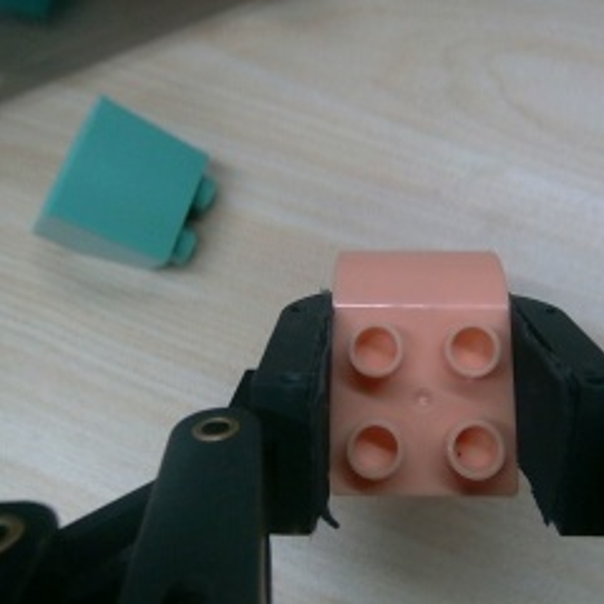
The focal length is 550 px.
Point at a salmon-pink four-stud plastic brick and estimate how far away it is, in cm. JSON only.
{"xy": [421, 361], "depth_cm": 9.3}
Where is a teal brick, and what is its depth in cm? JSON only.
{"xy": [134, 187], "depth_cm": 13.1}
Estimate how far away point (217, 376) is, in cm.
14.0
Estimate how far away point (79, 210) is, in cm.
12.5
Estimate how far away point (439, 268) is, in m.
0.103
